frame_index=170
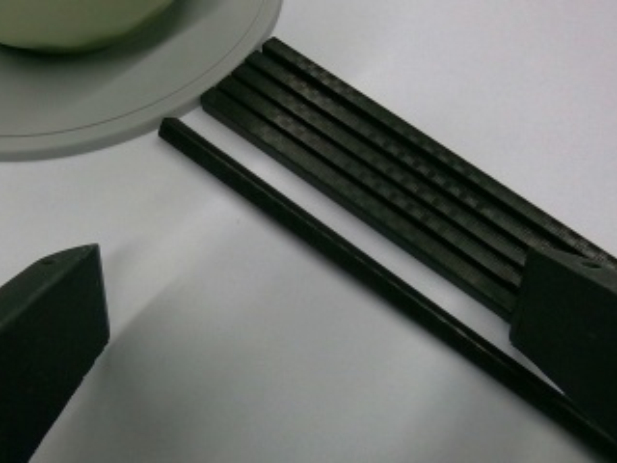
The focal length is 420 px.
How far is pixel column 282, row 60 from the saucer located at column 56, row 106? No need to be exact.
3 inches

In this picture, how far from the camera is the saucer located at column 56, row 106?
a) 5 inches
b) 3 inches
a) 5 inches

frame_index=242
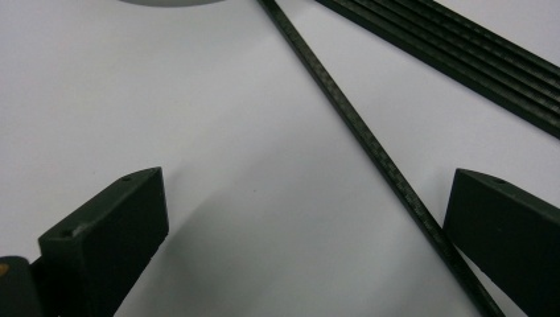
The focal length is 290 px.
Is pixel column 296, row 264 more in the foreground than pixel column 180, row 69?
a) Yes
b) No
a) Yes

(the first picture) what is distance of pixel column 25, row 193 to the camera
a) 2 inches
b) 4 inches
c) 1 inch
b) 4 inches

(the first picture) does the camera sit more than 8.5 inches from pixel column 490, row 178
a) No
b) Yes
a) No

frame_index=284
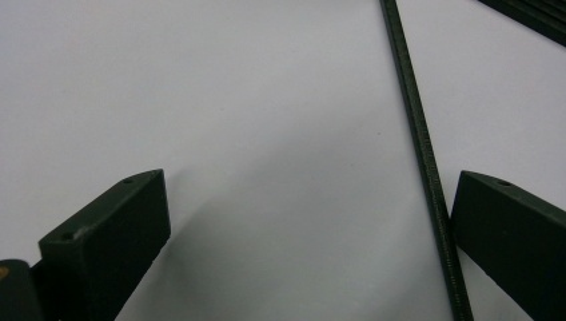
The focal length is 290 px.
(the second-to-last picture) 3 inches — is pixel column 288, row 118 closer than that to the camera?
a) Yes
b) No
b) No

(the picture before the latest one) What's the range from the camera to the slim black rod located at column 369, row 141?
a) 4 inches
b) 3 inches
a) 4 inches

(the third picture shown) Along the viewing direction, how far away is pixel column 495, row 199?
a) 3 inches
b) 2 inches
a) 3 inches

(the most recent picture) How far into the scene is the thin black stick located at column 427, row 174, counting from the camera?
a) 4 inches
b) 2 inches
a) 4 inches

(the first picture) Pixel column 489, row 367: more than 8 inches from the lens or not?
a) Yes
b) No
b) No

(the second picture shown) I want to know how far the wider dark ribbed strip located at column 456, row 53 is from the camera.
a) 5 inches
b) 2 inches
a) 5 inches

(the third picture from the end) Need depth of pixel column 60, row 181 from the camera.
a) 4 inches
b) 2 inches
a) 4 inches

